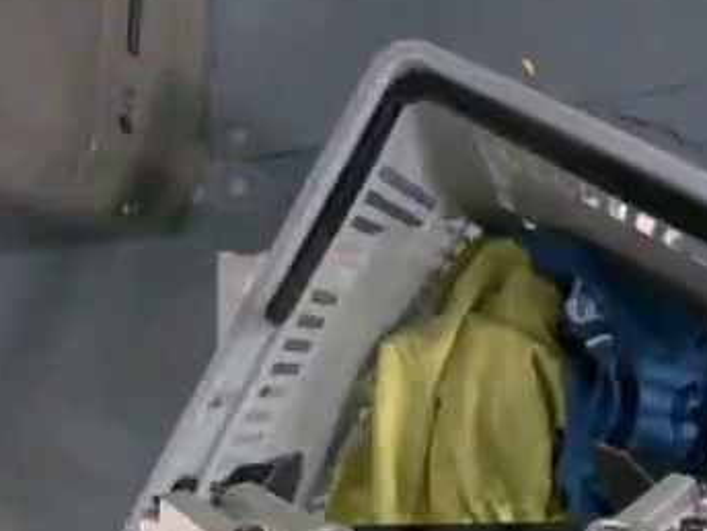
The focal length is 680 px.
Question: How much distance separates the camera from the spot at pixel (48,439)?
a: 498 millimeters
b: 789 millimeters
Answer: b

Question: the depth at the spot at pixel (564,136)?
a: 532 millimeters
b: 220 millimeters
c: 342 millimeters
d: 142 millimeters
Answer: c

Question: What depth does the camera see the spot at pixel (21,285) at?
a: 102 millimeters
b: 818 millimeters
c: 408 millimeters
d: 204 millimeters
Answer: b

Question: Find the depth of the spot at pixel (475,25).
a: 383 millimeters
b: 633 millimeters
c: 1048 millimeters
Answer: b

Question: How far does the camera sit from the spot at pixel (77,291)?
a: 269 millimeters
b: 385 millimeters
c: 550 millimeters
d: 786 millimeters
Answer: d

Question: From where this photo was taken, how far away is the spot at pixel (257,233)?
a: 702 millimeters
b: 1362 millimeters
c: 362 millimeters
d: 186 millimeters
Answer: a

